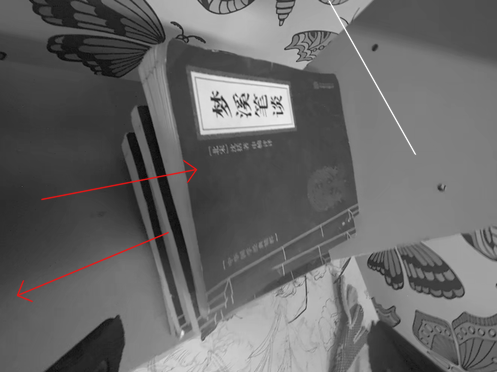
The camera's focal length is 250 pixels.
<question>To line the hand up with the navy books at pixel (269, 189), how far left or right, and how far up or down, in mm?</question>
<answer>18 mm right, 13 mm up</answer>
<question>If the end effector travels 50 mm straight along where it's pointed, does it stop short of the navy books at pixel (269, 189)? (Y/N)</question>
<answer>Y</answer>
